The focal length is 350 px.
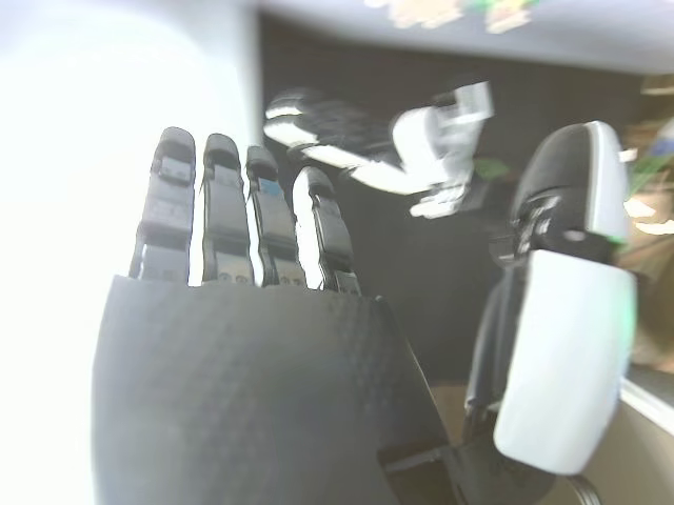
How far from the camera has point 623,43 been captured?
38.6 centimetres

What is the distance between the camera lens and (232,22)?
444 millimetres

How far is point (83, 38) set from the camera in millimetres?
302

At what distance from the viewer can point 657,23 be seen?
30.2cm
